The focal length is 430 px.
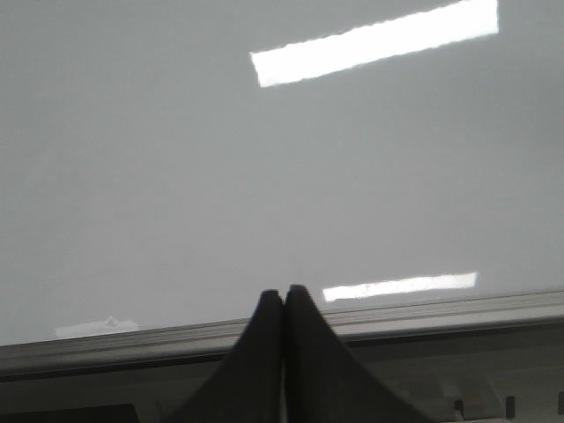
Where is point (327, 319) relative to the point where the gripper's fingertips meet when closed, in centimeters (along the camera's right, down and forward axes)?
(2.8, 4.8, 17.6)

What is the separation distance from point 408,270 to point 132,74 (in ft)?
0.868

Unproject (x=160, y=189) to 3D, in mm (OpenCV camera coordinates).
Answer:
(-96, -9, 333)

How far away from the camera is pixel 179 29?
0.352m

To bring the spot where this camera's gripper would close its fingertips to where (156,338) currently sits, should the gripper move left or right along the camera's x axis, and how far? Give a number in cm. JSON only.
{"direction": "left", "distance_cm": 9.3}

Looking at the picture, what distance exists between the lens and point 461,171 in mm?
295

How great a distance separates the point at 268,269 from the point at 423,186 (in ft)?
0.401

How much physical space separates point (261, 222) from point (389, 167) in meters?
0.100

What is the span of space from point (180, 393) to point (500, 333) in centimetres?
24.2

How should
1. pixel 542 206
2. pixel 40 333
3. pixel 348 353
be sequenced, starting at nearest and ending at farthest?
pixel 348 353, pixel 542 206, pixel 40 333

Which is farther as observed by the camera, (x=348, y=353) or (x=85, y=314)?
(x=85, y=314)

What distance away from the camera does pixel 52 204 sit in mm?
348

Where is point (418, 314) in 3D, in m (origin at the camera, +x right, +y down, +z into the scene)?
(0.087, 0.073, 0.283)

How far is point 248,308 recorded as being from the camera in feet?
0.994

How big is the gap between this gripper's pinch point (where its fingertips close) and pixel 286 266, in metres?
0.188

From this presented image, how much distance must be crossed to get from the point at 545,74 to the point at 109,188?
1.073 feet

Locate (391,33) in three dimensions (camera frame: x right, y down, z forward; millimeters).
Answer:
(78, -123, 319)

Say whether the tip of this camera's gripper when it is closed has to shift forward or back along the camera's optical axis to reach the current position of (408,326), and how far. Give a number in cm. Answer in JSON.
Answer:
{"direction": "forward", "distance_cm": 16.3}

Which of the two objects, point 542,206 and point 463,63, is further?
point 463,63

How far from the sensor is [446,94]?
0.305 metres

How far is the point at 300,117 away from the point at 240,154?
0.174ft

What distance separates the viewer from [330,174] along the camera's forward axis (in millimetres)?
311

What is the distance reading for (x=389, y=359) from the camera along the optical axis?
1.001ft

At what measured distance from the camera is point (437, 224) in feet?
0.959

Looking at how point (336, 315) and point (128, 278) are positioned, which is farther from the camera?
point (128, 278)

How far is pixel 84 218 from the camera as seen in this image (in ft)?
1.116

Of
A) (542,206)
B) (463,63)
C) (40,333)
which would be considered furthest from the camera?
(40,333)
